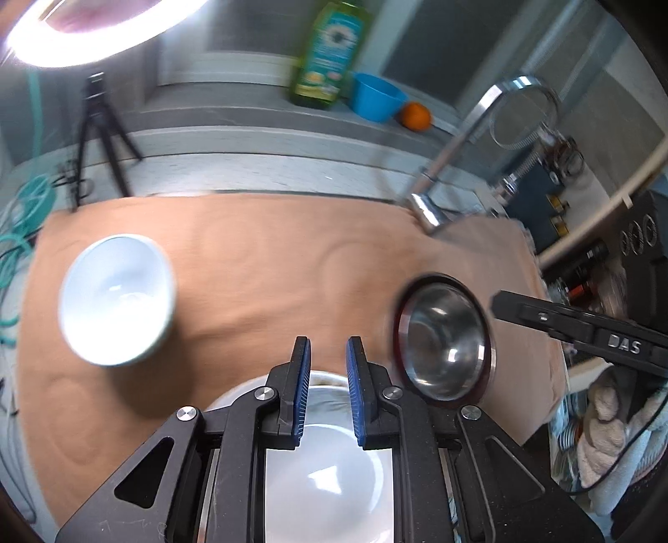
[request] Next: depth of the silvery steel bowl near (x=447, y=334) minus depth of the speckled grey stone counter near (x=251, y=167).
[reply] My estimate is -12.5 cm.
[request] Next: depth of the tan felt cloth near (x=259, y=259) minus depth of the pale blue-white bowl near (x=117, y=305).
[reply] My estimate is 9.6 cm.
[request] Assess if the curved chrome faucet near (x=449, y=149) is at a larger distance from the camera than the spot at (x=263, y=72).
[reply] No
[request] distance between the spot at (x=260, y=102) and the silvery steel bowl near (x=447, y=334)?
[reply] ~43.0 cm
